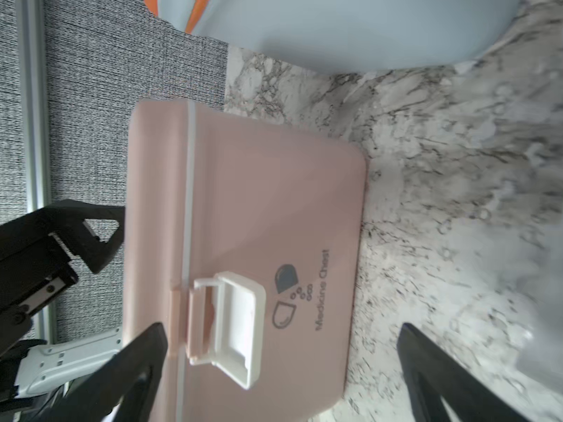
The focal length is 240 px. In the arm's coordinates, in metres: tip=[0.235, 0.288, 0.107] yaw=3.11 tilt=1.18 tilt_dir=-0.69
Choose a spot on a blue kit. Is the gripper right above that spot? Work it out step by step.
Blue kit: at (355, 33)
Spot straight below the gripper: (429, 309)
Error right in the picture ≈ 0.013 m, ignoring height (the point only appears left of the landing spot because of the viewpoint)
Error up in the picture ≈ 0.131 m
Picture right, in the arm's axes = (cos(yaw), sin(yaw)) = (cos(3.11), sin(3.11)) = (-1.000, 0.032)
Picture up, in the arm's axes = (-sin(yaw), cos(yaw)) = (-0.032, -1.000)
Move = error right × picture right + error up × picture up = 0.013 × (-1.000, 0.032) + 0.131 × (-0.032, -1.000) = (-0.017, -0.131) m
Goal = tip + move = (0.235, 0.288) + (-0.017, -0.131) = (0.218, 0.157) m
Distance to move = √((-0.017)² + (-0.131)²) = 0.132 m
Lined up (within 0.02 m)? 0.132 ≥ 0.02, so no
